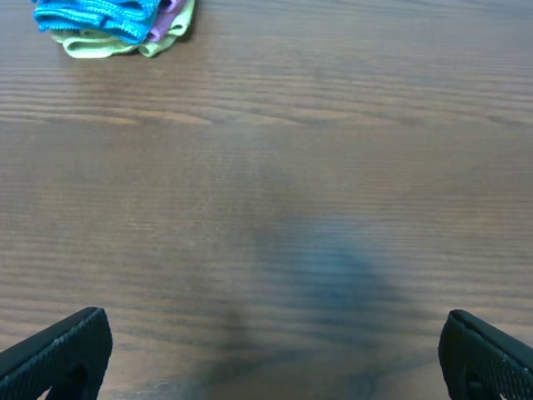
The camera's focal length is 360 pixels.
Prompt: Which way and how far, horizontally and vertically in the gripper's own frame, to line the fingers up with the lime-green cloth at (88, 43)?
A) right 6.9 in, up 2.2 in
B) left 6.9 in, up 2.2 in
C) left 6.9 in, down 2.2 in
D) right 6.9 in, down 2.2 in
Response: B

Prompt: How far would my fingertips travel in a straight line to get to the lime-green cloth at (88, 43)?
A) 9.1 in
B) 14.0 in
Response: B

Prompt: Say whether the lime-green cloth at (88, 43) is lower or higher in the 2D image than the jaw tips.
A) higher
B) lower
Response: A

